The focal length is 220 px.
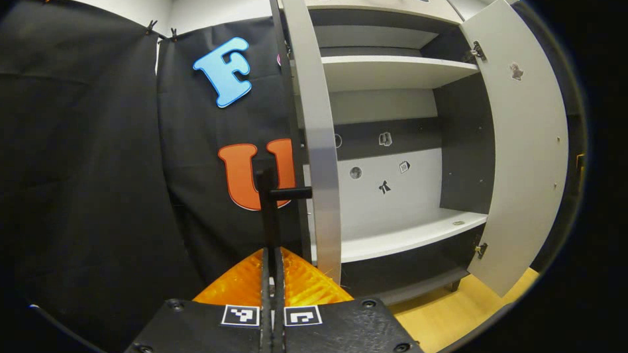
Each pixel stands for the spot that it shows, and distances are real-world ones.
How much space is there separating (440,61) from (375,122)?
0.932 ft

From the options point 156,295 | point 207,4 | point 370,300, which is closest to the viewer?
point 370,300

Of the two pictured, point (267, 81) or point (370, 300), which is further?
point (267, 81)

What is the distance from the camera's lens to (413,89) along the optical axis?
0.561 m

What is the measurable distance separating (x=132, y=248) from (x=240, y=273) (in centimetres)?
70.8

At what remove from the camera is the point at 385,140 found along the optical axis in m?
0.587

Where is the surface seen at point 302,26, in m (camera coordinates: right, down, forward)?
(-0.003, -0.128, 0.124)

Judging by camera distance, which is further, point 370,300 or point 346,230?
point 346,230

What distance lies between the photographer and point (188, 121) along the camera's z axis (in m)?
0.696

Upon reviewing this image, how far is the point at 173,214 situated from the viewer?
0.702 m

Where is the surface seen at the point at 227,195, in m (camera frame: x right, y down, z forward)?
(-0.329, 0.089, 0.765)

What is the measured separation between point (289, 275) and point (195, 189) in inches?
30.69

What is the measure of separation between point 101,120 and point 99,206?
311mm

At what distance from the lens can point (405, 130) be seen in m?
0.587

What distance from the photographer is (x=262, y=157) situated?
0.767m

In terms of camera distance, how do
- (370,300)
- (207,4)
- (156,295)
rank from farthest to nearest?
(207,4)
(156,295)
(370,300)

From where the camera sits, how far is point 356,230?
2.071 feet

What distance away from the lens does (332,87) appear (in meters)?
0.491

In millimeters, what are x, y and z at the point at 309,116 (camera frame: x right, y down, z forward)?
(-2, -44, 133)

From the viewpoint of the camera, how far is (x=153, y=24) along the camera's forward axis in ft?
1.569

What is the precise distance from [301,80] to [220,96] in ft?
2.388

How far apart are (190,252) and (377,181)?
839 mm
